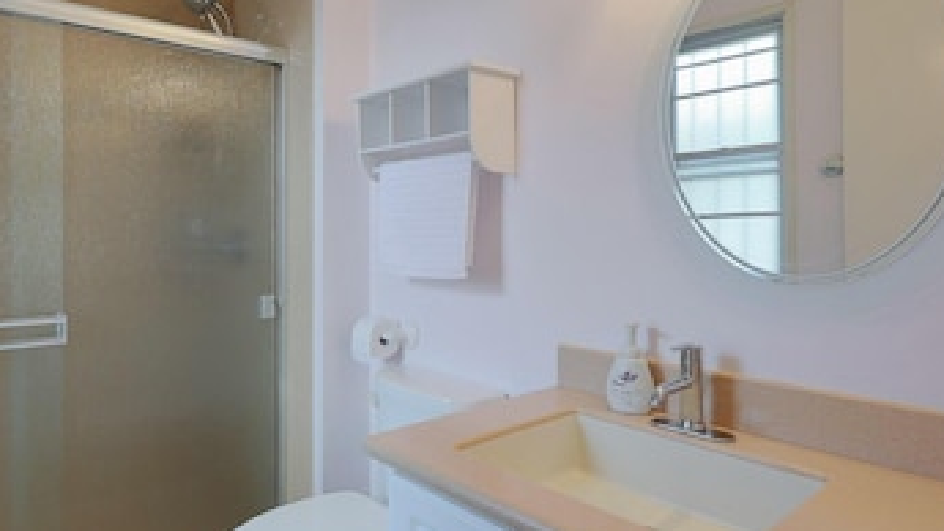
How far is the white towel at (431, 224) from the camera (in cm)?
166.5
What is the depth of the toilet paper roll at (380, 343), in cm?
185.4
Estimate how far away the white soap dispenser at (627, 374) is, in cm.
121.6
